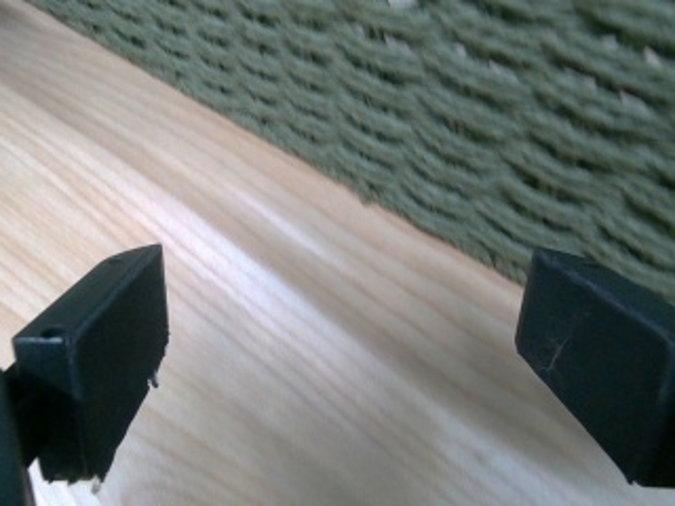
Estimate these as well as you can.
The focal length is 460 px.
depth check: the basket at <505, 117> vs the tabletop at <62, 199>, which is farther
The tabletop.

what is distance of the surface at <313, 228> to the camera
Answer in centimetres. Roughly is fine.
16 centimeters.

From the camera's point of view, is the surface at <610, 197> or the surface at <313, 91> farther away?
The surface at <313, 91>.

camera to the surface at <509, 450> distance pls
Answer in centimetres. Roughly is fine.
12 centimeters.

